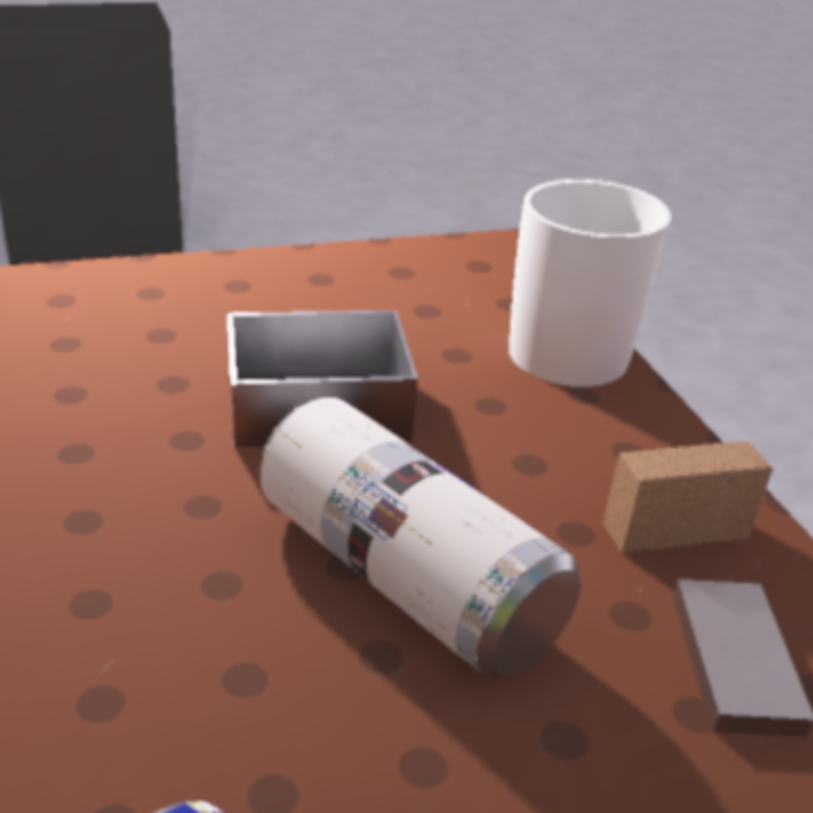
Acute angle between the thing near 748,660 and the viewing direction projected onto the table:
3°
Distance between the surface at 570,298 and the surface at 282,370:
151 millimetres
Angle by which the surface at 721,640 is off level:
0°
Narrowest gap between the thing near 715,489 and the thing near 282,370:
100 millimetres
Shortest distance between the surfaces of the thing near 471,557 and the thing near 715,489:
57 millimetres
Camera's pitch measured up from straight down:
57°
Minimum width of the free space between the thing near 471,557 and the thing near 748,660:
48 millimetres
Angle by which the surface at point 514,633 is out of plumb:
1°
